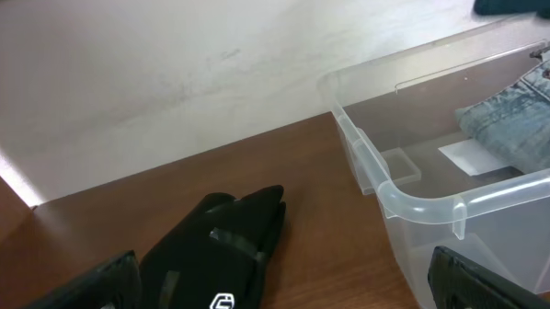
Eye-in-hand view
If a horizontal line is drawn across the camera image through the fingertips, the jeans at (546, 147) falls above it.
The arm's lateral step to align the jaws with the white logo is 52 millimetres left.
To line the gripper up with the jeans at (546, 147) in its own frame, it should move 232 millimetres right and 34 millimetres down.
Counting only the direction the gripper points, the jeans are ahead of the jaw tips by 171 millimetres.
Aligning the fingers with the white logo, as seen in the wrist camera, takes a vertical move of 144 millimetres down.
